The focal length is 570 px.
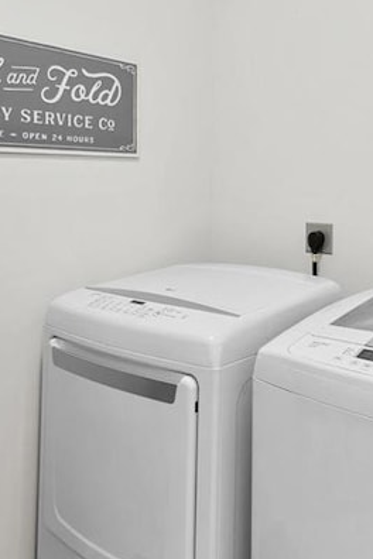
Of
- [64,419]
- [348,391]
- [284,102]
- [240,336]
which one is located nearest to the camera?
[348,391]

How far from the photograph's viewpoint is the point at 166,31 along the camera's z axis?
6.83 ft

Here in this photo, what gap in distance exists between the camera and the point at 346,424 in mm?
1115

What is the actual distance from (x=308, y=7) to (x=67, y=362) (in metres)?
1.47

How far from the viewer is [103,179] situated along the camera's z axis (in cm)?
198

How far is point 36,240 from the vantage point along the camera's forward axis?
1820mm

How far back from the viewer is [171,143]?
2189mm

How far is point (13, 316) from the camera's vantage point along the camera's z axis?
1806 millimetres

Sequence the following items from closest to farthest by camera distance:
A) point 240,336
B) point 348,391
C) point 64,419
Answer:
1. point 348,391
2. point 240,336
3. point 64,419

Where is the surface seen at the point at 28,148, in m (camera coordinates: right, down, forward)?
(-0.47, -0.41, 1.75)

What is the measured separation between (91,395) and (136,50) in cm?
119

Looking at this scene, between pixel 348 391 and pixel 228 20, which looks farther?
pixel 228 20

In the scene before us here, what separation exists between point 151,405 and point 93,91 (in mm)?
1044

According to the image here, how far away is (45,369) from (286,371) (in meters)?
0.87

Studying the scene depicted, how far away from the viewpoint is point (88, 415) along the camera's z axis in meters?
1.64

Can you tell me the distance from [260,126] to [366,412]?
1393 millimetres

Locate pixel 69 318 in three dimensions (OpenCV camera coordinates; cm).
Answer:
(-32, 9, 170)

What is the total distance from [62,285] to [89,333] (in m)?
0.34

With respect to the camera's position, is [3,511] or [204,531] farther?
[3,511]

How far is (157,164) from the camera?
7.06ft

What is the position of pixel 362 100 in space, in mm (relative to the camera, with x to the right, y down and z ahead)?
(615, -627, 1854)

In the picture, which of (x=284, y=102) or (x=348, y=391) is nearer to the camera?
(x=348, y=391)

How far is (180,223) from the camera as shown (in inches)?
89.6
